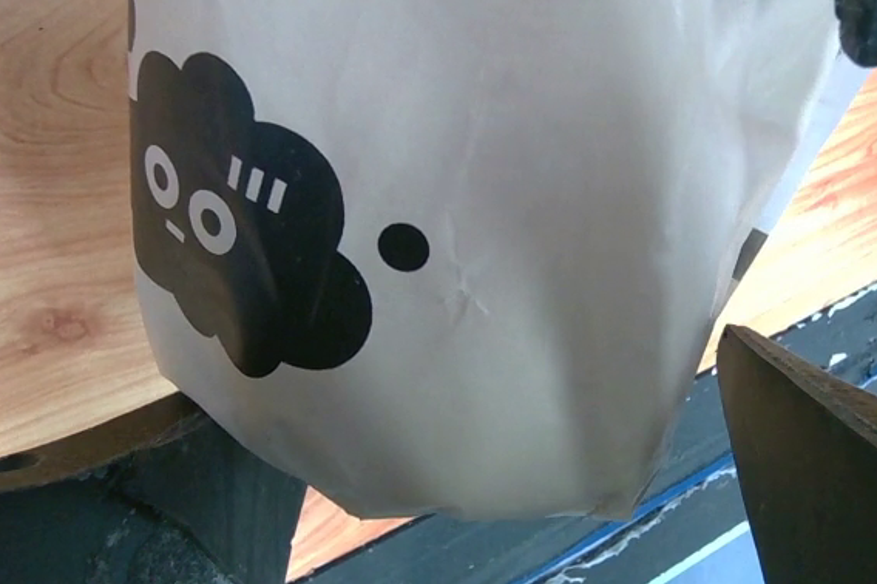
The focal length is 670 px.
**From fingertips to the roll near 484,161, what's the distance? Reply in plain English.**
The fingertips are 83 mm from the roll near 484,161.

